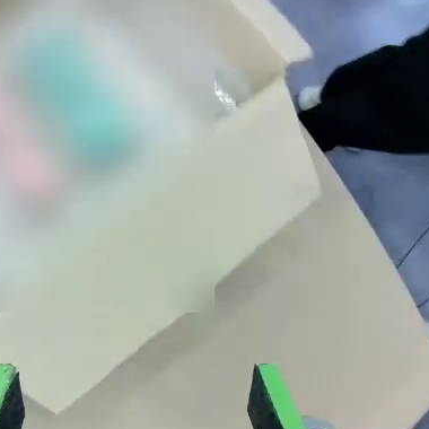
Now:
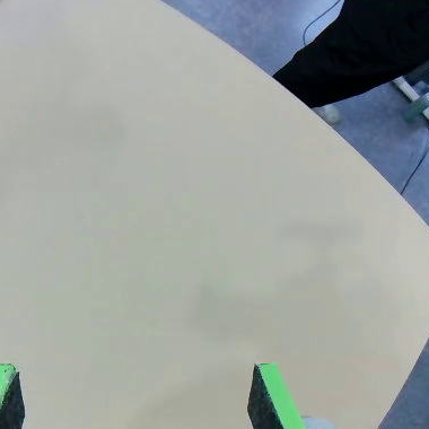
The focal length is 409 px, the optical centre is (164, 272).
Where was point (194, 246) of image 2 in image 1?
[208, 336]
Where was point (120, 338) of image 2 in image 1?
[119, 406]
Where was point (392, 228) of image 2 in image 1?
[399, 342]
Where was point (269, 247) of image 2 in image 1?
[278, 348]
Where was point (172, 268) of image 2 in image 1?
[182, 353]
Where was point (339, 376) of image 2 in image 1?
out of view
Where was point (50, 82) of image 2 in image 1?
[96, 126]
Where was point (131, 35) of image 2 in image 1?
[196, 86]
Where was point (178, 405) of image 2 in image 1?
out of view
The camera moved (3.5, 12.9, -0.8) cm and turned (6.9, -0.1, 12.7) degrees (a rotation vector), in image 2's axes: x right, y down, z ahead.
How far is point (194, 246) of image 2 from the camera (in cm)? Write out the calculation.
Same point in image 1: (208, 336)
Lens distortion: small
Corrected for the turn = (208, 336) rotated by (-6.9, 0.1, -12.7) degrees = (229, 376)
Parallax in y = 376 - 246 = 130 px
Pixels from centre = 376 - 272 = 104 px
Depth = (focal length * move down - pixels from centre * move ahead) / parallax = (409 * 12.9 - 104 * (-0.8)) / 130 = (5276.1 - (-83.2)) / 130 = 5359.3 / 130 = 41.2 cm
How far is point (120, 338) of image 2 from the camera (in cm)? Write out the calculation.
Same point in image 1: (119, 406)
Lens distortion: too large to triangulate
Estimated depth ~ 39.4 cm
